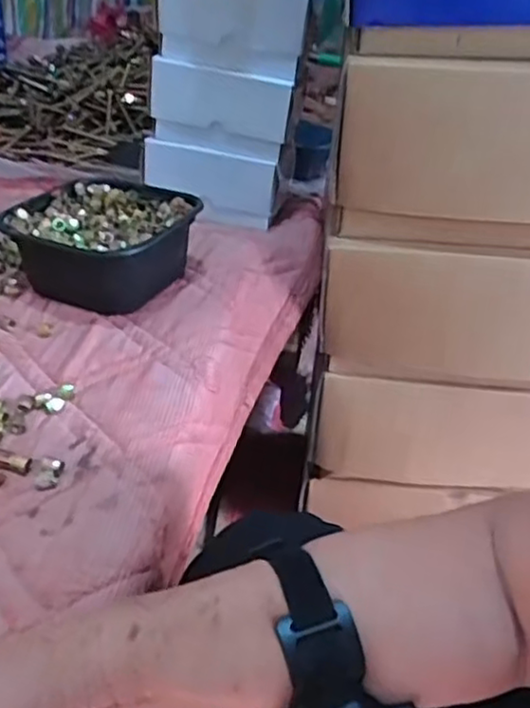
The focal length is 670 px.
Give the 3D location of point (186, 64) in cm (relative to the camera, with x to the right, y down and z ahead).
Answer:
(-9.2, -33.9, 78.5)

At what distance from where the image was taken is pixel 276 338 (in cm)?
75.3

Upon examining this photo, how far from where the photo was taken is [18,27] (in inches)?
69.26

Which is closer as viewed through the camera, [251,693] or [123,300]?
[251,693]

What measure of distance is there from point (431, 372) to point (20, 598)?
548 mm

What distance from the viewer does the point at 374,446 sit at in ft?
2.824

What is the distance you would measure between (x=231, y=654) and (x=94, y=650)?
0.197ft

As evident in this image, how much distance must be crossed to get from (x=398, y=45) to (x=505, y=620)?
53.2 centimetres

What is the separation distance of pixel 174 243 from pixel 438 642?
1.515 ft

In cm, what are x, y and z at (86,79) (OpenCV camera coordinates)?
(-31.0, -47.7, 116.2)

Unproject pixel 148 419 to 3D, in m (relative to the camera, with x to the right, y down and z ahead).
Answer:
(-0.090, 0.050, 0.515)

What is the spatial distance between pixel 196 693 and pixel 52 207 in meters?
0.537

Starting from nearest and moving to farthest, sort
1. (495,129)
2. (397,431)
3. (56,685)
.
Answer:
(56,685) < (495,129) < (397,431)

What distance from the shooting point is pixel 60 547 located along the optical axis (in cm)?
41.0

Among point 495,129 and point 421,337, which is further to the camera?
point 421,337

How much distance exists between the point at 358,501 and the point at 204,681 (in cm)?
65.6

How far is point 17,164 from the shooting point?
102.1 centimetres

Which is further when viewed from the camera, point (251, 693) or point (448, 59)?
point (448, 59)

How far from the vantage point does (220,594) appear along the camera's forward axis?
30.5 cm

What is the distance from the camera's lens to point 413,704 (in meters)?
0.323

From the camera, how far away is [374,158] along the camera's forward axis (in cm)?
66.8

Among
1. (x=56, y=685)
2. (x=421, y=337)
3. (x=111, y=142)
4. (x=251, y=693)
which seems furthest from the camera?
(x=111, y=142)

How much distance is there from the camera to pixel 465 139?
2.102ft
